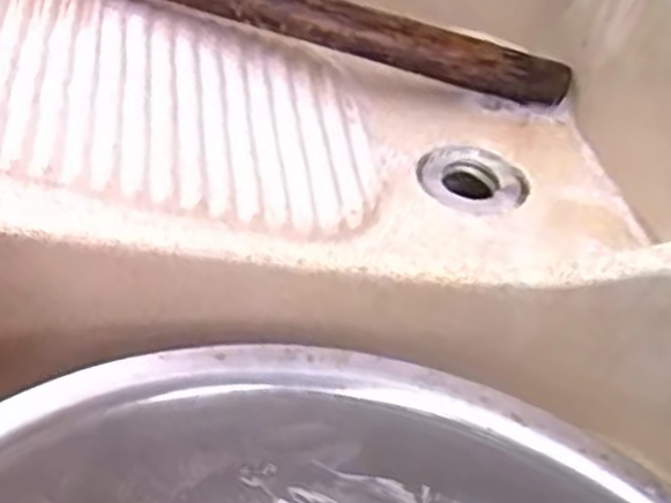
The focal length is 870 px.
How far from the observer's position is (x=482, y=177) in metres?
0.57

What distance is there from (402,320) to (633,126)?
8.29 inches

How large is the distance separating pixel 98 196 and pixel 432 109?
0.26 meters

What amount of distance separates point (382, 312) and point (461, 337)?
0.04 m

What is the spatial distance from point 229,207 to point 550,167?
220 millimetres

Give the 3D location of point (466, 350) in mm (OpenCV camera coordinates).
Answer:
(60, 47, 454)

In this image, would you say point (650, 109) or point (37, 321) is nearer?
point (37, 321)

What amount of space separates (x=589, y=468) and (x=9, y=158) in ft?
0.98

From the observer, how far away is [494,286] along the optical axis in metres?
0.43

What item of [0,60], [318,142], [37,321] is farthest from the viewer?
[318,142]

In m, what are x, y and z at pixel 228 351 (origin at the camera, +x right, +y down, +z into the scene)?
(-0.049, 0.045, 0.394)

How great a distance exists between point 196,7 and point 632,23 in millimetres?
267

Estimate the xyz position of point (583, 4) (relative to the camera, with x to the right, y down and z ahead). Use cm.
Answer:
(15.7, -16.3, 60.6)

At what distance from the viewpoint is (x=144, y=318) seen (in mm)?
413

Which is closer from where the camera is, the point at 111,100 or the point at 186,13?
the point at 111,100

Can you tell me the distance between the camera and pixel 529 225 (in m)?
0.54

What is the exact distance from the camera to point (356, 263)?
1.353 feet

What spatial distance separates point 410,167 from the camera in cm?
56.5

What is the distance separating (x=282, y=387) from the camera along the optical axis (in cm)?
39.8

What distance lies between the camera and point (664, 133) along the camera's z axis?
517 mm

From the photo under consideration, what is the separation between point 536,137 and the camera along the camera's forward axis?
1.965ft

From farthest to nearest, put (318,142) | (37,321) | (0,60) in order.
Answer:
(318,142) → (0,60) → (37,321)

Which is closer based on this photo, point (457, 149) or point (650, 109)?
point (650, 109)
